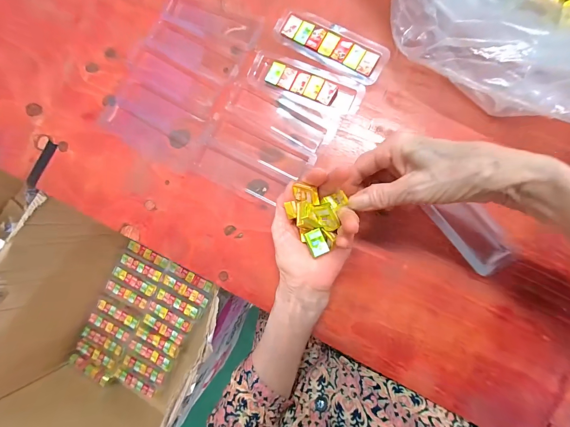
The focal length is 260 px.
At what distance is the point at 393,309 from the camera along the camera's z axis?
291 millimetres

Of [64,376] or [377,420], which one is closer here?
[377,420]

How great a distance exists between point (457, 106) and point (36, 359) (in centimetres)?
95.4

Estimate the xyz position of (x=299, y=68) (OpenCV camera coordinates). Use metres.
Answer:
(0.017, -0.172, 0.312)

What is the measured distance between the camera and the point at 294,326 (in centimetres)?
27.3

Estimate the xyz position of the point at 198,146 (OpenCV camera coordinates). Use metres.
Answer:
(-0.111, -0.086, 0.338)

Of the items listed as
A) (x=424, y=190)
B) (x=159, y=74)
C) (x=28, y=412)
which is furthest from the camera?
(x=28, y=412)

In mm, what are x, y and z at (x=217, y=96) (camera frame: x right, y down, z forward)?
(-86, -150, 337)

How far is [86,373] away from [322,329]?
2.517 feet

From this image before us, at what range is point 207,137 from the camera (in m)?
0.337

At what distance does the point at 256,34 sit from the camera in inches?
12.84

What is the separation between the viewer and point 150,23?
0.357 m

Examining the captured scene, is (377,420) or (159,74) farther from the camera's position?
(159,74)

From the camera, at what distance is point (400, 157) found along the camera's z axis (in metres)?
0.207

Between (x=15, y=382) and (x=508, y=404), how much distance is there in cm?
90.8

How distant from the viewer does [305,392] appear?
0.310 meters

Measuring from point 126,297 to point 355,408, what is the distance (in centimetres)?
65.0

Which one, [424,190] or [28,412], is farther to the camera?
[28,412]

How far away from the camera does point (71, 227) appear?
0.524 m

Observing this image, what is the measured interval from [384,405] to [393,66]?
377 mm

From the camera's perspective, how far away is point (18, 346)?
0.566m

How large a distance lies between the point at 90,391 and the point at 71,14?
85.2cm

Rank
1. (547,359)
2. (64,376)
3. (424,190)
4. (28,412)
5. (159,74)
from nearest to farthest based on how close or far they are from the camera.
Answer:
(424,190), (547,359), (159,74), (28,412), (64,376)
